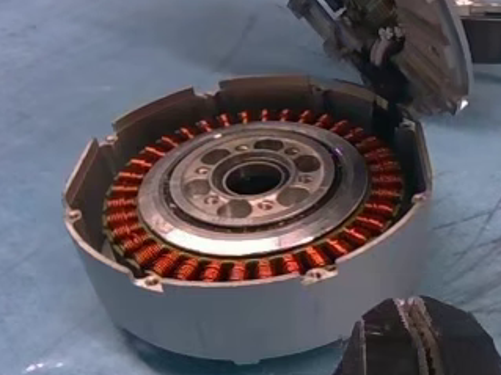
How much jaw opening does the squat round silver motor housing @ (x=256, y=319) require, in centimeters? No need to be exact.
9 centimeters
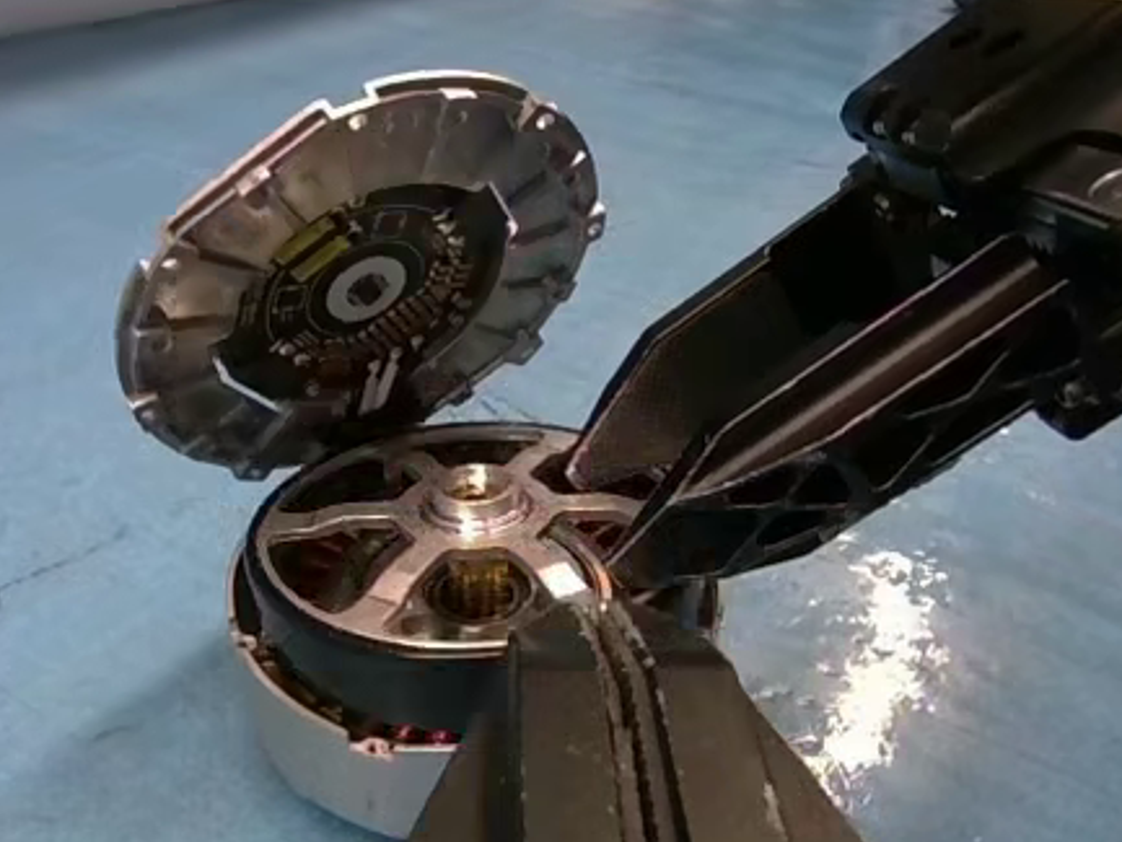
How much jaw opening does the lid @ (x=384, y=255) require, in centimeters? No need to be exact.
9 centimeters
